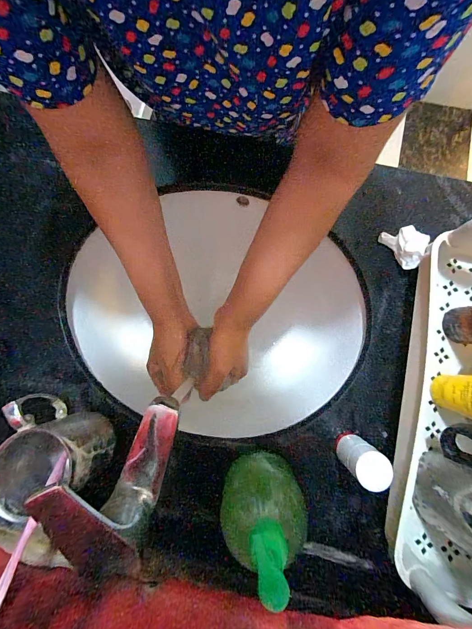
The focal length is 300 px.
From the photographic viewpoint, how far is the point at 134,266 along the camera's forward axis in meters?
0.368

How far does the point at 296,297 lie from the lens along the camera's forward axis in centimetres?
51.4

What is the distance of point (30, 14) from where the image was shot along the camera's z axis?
18.6 centimetres

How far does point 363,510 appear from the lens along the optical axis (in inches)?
14.22

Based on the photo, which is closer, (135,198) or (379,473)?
(379,473)

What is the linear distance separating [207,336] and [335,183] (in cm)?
23.6

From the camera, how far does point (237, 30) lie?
0.196 meters

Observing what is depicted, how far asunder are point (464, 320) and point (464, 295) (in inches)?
1.30

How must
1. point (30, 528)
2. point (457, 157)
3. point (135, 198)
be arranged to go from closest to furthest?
point (30, 528), point (135, 198), point (457, 157)

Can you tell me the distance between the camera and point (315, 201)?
305 mm

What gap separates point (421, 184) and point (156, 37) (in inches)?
15.11

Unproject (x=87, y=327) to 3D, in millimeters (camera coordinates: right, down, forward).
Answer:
(-230, 16, 476)

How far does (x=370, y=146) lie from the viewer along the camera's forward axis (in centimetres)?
25.8

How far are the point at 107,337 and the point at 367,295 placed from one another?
412 mm

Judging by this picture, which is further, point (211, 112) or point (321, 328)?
point (321, 328)

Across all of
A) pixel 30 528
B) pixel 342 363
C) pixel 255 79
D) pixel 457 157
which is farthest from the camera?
pixel 457 157

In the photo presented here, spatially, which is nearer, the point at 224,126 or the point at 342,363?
the point at 224,126

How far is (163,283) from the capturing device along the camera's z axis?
14.91 inches

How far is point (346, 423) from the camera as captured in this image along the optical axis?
15.07 inches

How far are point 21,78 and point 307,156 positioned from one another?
0.815 ft

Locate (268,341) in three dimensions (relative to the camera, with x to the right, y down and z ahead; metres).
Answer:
(0.059, 0.044, 0.538)

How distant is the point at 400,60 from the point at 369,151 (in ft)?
0.273

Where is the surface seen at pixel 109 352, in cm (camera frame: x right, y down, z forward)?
(-20.7, 5.8, 50.5)
